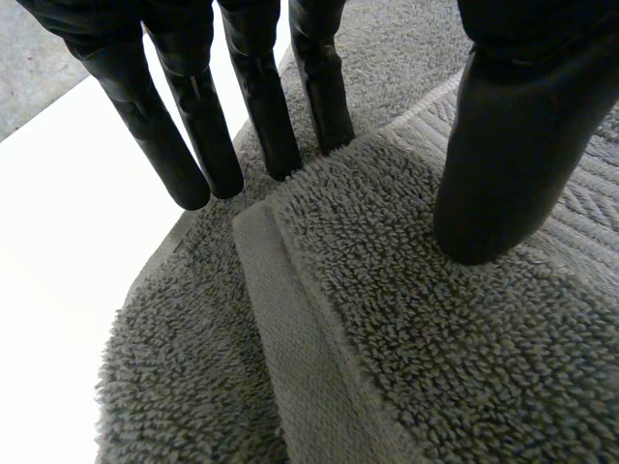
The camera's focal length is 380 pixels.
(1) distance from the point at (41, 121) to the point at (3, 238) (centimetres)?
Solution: 24.2 centimetres.
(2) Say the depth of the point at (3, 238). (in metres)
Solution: 0.268 metres.
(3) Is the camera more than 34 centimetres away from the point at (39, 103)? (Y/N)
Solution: Y.
